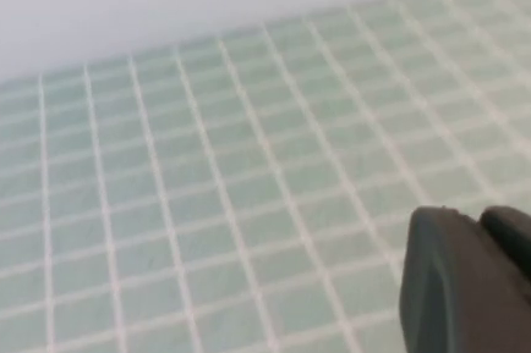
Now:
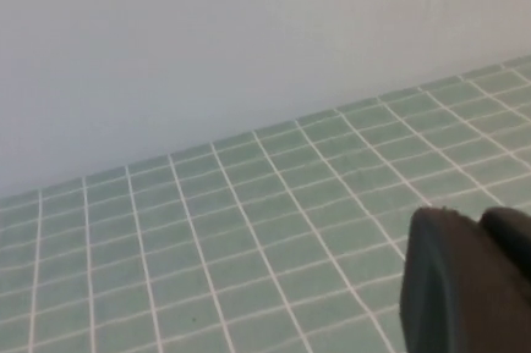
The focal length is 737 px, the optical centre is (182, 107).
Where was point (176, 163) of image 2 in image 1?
[138, 66]
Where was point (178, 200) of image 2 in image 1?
[137, 117]
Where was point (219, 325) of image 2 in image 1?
[175, 270]
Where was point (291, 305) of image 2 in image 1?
[247, 254]
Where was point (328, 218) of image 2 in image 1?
[289, 151]
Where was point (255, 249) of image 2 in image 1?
[213, 186]
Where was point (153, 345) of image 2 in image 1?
[108, 287]
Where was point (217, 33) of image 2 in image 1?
out of view
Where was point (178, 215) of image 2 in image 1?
[136, 134]
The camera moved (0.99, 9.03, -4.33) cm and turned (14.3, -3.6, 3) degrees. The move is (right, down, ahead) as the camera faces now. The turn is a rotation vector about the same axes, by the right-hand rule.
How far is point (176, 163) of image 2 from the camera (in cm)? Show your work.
In image 1: (138, 66)
Lens distortion: small
With the camera's turn undone = (138, 66) rotated by (-14.3, 3.6, -3) degrees = (187, 253)
Shift in y = 253 − 163 = 90 px
Pixels from centre = 253 − 107 = 146 px
Depth = (focal length × move down − pixels from centre × move ahead) ÷ shift = (737 × 9.03 − 146 × (-4.33)) ÷ 90 = (6655.11 − (-632.18)) ÷ 90 = 7287.29 ÷ 90 = 81.0 cm
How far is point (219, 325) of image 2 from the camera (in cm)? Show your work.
In image 1: (175, 270)
Lens distortion: small
With the camera's turn undone = (175, 270) rotated by (-14.3, 3.6, -3) degrees = (238, 478)
Shift in y = 478 − 325 = 153 px
Pixels from centre = 478 − 107 = 371 px
Depth = (focal length × move down − pixels from centre × move ahead) ÷ shift = (737 × 9.03 − 371 × (-4.33)) ÷ 153 = (6655.11 − (-1606.43)) ÷ 153 = 8261.54 ÷ 153 = 54.0 cm
